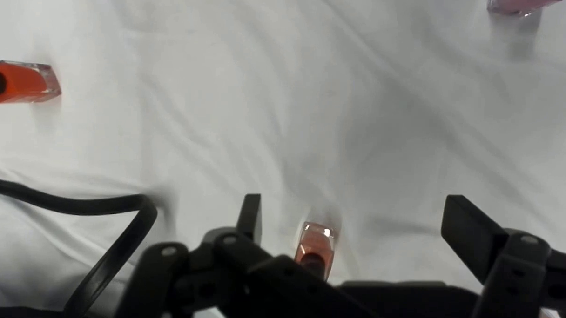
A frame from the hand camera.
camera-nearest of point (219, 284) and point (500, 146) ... point (219, 284)
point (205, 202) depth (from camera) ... 0.30 metres
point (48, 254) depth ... 0.33 metres
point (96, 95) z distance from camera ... 0.30 metres
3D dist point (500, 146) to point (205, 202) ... 0.24 metres
